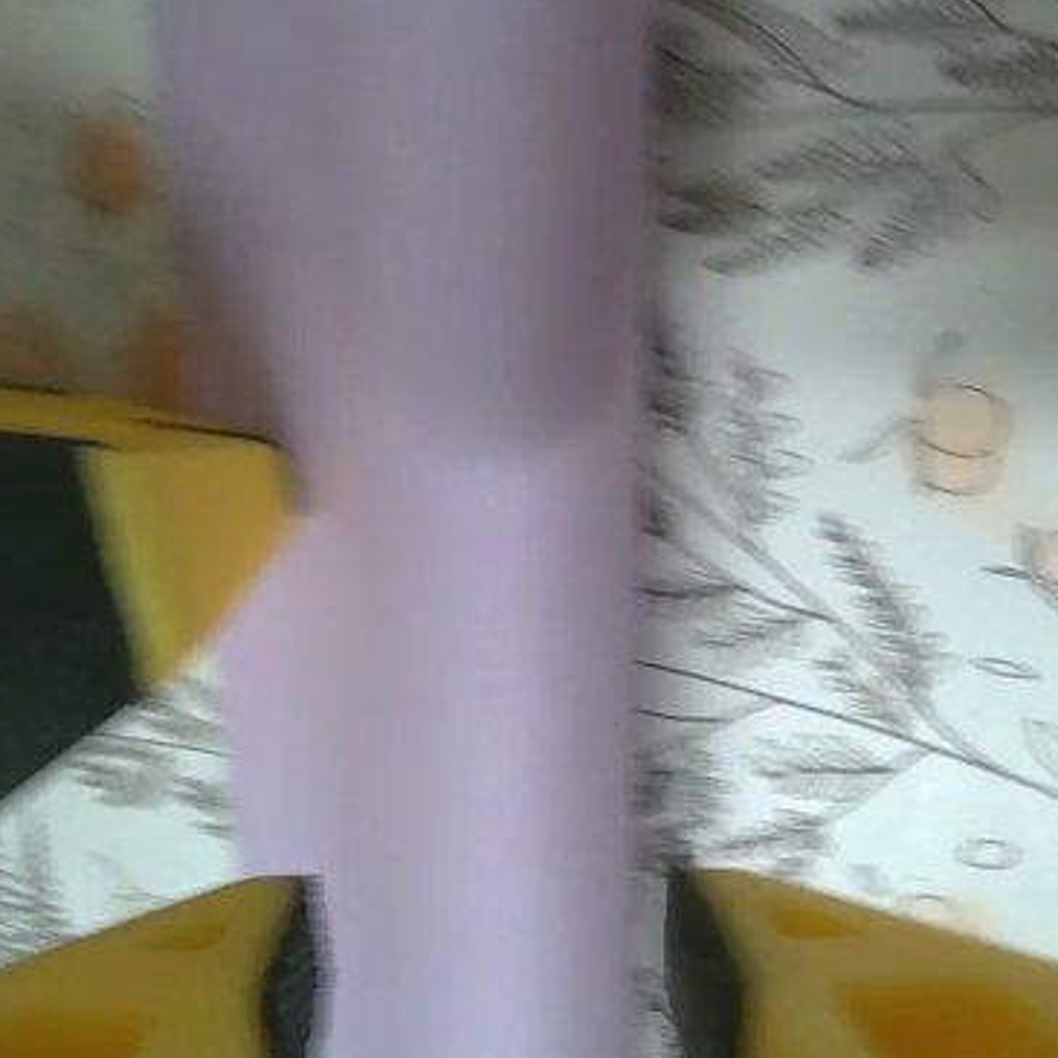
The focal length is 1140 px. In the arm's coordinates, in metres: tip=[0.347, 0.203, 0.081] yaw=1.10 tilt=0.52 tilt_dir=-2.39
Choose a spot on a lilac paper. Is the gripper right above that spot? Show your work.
Lilac paper: pixel (407, 62)
Where the gripper would land: (740, 626)
Offset right in the picture ≈ -0.048 m
Offset up in the picture ≈ 0.074 m
Picture right, in the arm's axes = (cos(yaw), sin(yaw)) = (cos(1.10), sin(1.10)) = (0.454, 0.891)
Picture up, in the arm's axes = (-sin(yaw), cos(yaw)) = (-0.891, 0.454)
Move = offset right × picture right + offset up × picture up = -0.048 × (0.454, 0.891) + 0.074 × (-0.891, 0.454) = (-0.088, -0.009) m
New position = tip + move = (0.347, 0.203) + (-0.088, -0.009) = (0.259, 0.194) m
Distance to move = √((-0.088)² + (-0.009)²) = 0.088 m
Lined up (within 0.02 m)? 0.088 ≥ 0.02, so no
